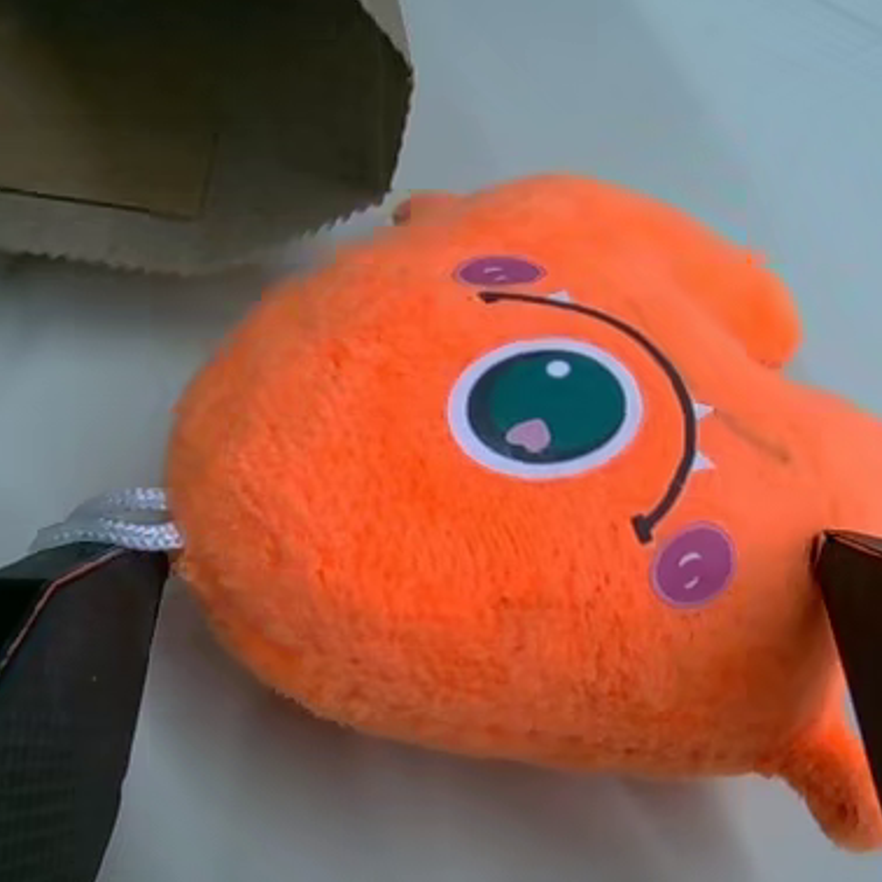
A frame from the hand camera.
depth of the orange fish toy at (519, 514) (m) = 0.10
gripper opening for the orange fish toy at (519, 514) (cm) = 7
